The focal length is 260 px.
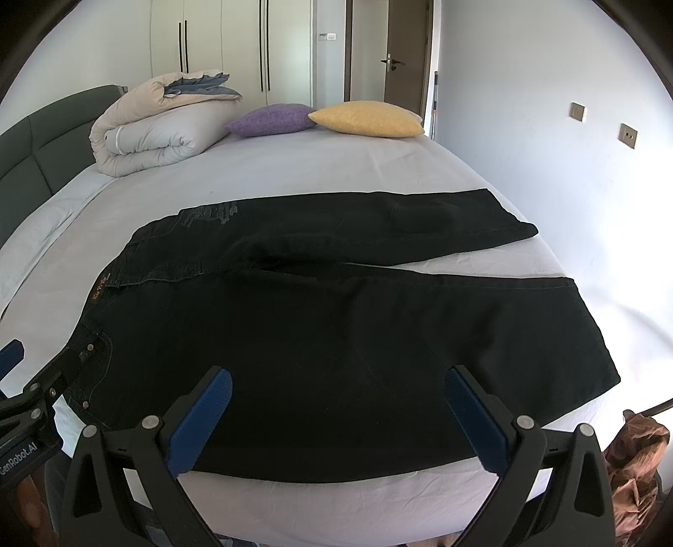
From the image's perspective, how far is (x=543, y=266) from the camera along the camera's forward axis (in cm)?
30.4

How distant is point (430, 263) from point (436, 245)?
3.9cm

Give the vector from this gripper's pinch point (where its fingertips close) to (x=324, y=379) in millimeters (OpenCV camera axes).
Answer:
(-13, 36, 72)

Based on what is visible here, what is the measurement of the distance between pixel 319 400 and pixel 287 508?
0.295ft

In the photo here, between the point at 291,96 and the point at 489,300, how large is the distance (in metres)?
2.78

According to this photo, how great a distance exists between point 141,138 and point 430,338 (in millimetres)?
1220

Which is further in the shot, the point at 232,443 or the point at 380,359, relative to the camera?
the point at 380,359

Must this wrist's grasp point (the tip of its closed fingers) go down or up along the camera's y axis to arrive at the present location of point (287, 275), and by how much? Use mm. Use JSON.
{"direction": "up", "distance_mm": 52}

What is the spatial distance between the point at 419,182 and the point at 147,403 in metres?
0.60

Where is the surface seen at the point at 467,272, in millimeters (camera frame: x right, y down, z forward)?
(162, -22, 298)

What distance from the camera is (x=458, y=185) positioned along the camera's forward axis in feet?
1.69

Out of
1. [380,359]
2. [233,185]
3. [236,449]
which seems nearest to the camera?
[236,449]

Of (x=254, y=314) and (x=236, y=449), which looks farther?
(x=254, y=314)

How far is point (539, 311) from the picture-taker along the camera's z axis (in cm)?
25.0

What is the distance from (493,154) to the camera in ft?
4.88

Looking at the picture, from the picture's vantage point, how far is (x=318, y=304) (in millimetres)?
256

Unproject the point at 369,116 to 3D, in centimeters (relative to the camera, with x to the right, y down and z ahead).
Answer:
(11.7, -66.3, 82.4)

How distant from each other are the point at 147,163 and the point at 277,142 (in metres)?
0.60

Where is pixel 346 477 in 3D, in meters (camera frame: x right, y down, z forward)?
(0.005, 0.128, 0.143)

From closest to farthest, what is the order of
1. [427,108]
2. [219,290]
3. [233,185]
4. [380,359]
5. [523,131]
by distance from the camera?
[380,359]
[219,290]
[233,185]
[523,131]
[427,108]

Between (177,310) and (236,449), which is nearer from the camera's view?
(236,449)

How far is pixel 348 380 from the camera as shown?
0.20m

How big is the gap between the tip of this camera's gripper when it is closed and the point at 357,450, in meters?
0.08

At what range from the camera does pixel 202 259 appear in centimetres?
32.1

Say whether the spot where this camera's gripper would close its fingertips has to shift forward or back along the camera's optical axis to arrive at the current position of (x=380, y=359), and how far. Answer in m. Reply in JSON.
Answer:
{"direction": "forward", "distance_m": 0.085}

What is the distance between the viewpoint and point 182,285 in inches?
11.12

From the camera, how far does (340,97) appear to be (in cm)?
237.5
